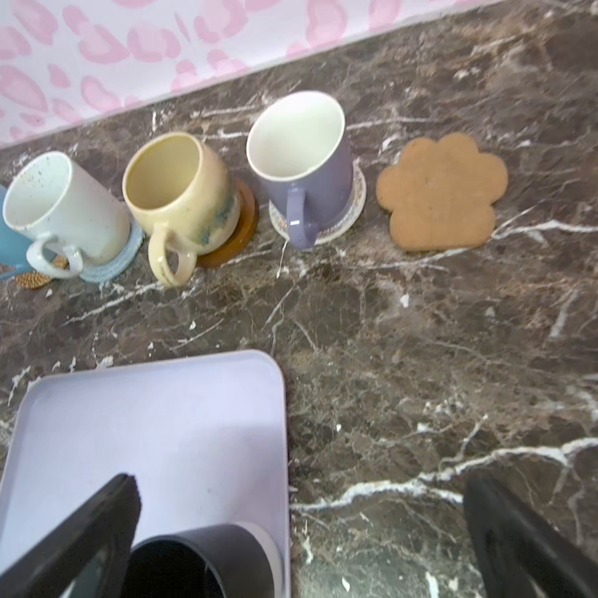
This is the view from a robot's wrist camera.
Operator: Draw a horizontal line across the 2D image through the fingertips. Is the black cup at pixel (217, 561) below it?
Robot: Yes
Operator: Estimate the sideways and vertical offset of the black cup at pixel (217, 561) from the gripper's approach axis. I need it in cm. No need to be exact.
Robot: Left: 4 centimeters, then down: 11 centimeters
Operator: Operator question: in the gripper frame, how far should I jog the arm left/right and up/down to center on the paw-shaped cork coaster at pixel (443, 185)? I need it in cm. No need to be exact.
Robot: Right: 14 centimeters, then up: 3 centimeters
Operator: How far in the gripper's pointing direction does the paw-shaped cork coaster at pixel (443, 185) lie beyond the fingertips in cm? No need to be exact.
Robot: 27 centimeters
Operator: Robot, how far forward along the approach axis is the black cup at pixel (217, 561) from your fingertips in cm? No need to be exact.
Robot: 4 centimeters
